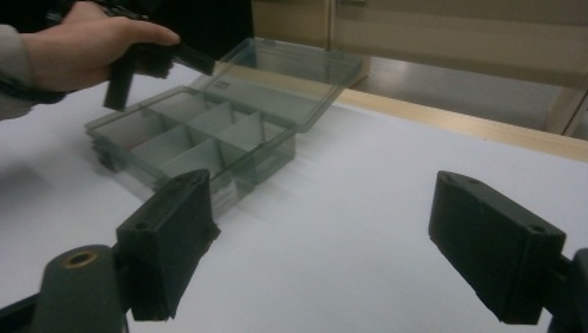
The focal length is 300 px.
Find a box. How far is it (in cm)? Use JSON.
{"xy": [174, 124], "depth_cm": 32.6}
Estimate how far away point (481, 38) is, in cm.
130.8
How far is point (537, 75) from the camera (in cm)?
127.2
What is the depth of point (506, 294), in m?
0.070
